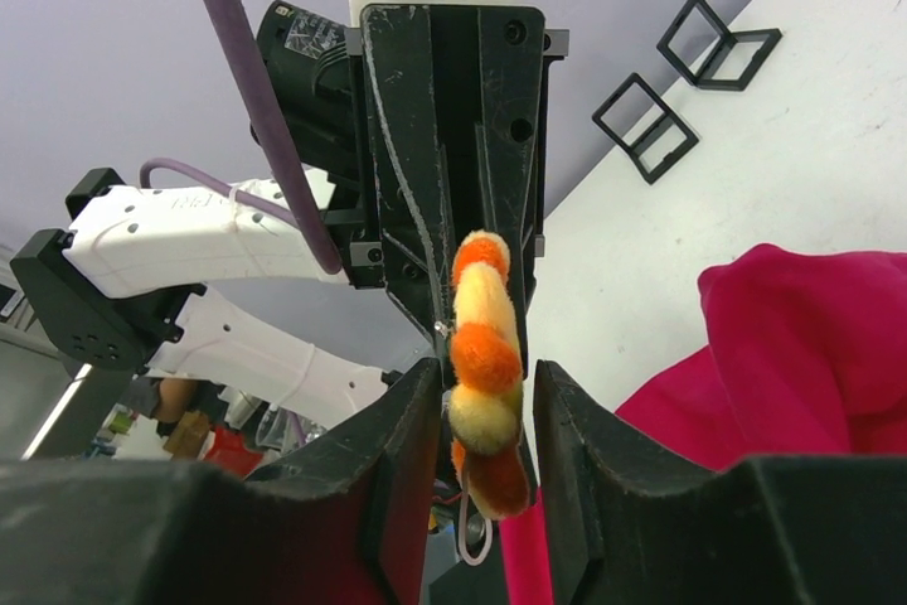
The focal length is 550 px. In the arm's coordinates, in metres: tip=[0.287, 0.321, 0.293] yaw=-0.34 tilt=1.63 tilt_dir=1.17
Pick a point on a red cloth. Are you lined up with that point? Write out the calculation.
Red cloth: pixel (867, 358)
Going straight down, the gripper lands at: (892, 595)
Gap right in the image: about 0.057 m (measured in the arm's xy plane; from this camera angle, the point appears left of the landing spot)
Gap up in the image: about 0.089 m
Image right, in the arm's axes = (cos(yaw), sin(yaw)) = (cos(-0.34), sin(-0.34)) = (0.943, -0.333)
Image up, in the arm's axes = (-sin(yaw), cos(yaw)) = (0.333, 0.943)
Move = gap right * image right + gap up * image up = 0.057 * (0.943, -0.333) + 0.089 * (0.333, 0.943) = (0.083, 0.065) m
Target = tip + move = (0.287, 0.321) + (0.083, 0.065) = (0.370, 0.386) m
Length of the move = sqrt(0.083^2 + 0.065^2) = 0.105 m
Lined up (within 0.02 m)? 0.105 >= 0.02, so no
